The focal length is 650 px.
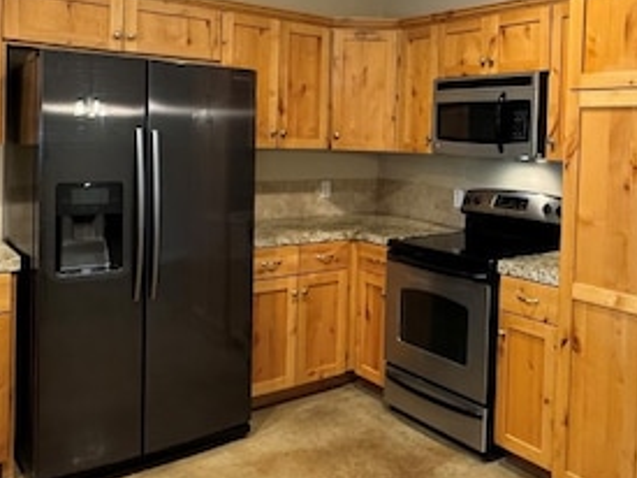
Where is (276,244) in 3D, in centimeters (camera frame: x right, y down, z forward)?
(-20, 1, 371)

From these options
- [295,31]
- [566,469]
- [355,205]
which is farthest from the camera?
[355,205]

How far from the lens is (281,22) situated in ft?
12.5

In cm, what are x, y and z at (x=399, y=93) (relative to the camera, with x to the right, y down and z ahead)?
(52, -92, 400)

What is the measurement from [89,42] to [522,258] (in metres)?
2.36

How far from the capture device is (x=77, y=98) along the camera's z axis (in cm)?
288

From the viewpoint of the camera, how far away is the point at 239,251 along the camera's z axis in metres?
3.40

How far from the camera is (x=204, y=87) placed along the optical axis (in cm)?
313

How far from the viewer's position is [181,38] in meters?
3.53

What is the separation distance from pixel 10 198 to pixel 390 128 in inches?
80.8

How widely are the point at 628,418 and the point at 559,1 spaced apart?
1923mm

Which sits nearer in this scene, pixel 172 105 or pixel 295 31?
pixel 172 105

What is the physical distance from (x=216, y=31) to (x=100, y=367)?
1792 millimetres

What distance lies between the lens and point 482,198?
3618 millimetres

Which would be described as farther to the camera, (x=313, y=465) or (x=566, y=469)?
(x=313, y=465)

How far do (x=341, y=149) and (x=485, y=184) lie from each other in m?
0.94

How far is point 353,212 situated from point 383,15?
1484 millimetres

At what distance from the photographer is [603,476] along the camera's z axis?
258cm

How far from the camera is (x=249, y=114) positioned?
10.8 ft

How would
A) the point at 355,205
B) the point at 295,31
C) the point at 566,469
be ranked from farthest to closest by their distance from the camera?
the point at 355,205
the point at 295,31
the point at 566,469

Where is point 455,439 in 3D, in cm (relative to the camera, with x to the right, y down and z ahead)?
(71, 99, 337)

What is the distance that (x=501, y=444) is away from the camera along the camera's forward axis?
124 inches
